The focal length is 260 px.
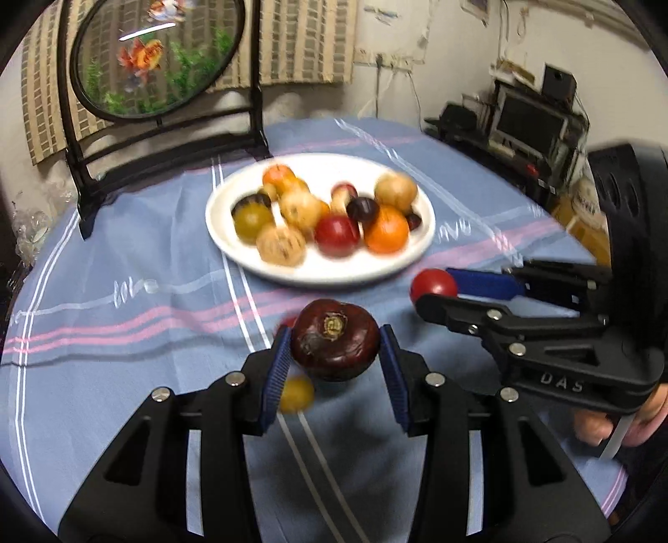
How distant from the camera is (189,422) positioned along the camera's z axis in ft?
0.201

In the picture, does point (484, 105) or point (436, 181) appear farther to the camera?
point (484, 105)

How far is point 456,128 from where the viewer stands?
1032 millimetres

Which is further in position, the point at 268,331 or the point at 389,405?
the point at 268,331

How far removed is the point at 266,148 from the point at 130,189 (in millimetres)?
270

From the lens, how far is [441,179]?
394 mm

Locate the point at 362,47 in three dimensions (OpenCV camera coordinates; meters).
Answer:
(0.129, -0.984, 0.851)

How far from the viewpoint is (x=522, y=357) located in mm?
72

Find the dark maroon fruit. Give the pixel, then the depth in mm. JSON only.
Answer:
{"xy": [335, 339], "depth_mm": 107}

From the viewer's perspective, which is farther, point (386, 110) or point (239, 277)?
point (386, 110)

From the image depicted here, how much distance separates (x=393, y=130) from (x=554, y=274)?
565 mm

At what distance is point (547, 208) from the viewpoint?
88.9 cm

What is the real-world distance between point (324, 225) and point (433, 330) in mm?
132

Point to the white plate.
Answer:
(234, 244)

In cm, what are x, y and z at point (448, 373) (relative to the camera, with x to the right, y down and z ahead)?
(8.8, 8.4, 17.2)

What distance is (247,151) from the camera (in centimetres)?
45.8

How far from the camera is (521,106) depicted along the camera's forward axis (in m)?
0.955

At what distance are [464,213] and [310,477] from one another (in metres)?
0.354

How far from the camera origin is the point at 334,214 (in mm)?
231
